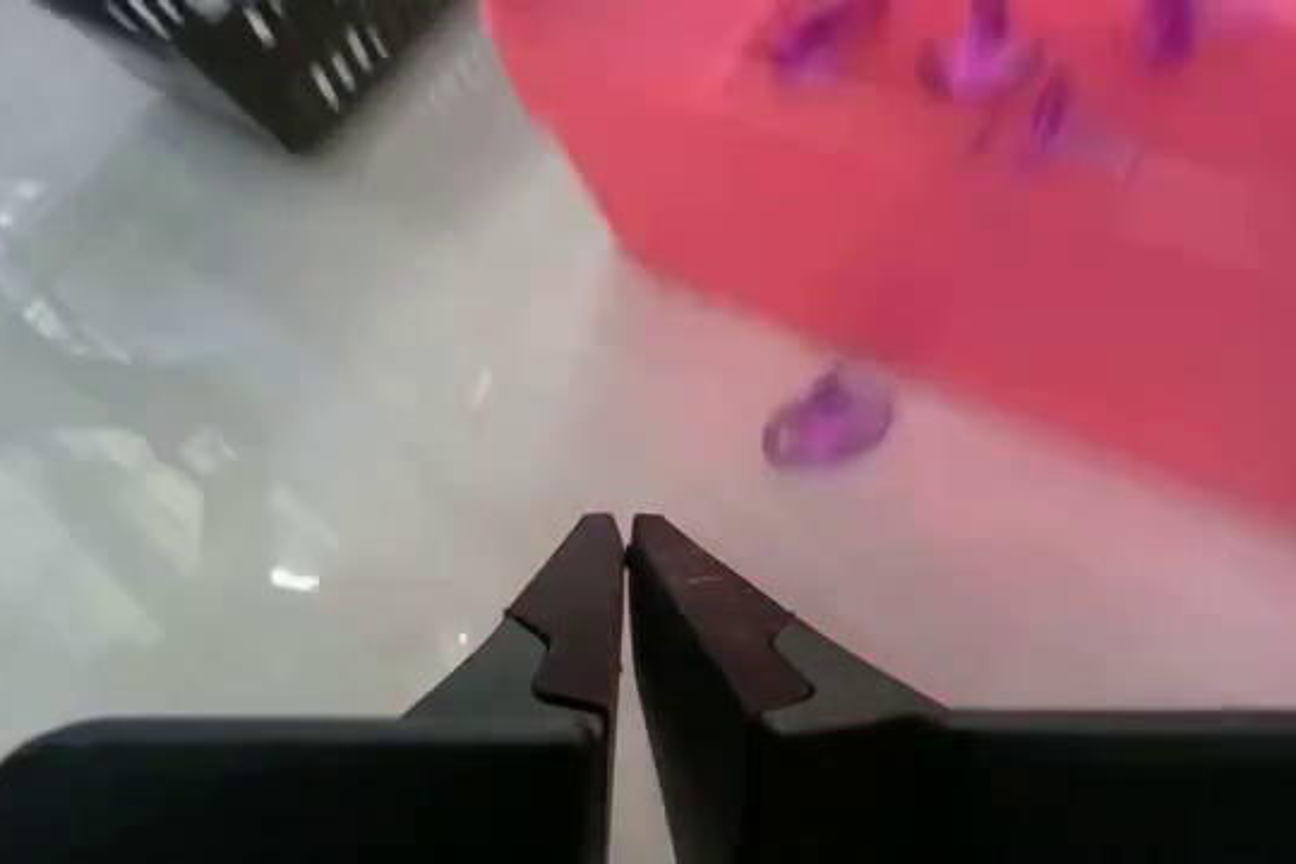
Is it the black basket at x=289, y=56 or the tiny purple trinket at x=826, y=428 that's farther from the camera?

I think the black basket.

how wide is the tiny purple trinket at x=826, y=428, more than 3 cm?

no

